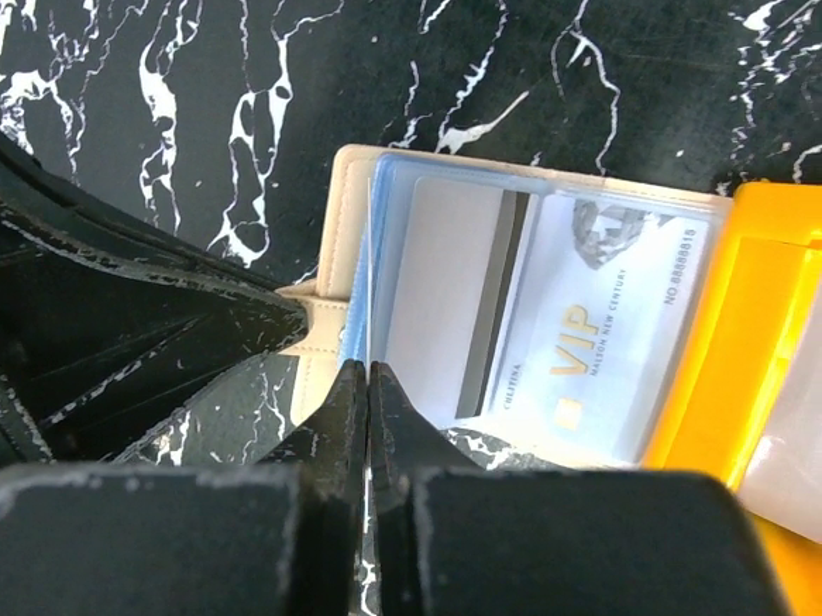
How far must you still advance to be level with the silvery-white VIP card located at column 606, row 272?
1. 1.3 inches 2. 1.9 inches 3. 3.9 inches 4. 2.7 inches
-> 2. 1.9 inches
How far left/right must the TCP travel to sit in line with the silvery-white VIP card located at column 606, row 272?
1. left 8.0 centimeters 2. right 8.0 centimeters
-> 2. right 8.0 centimeters
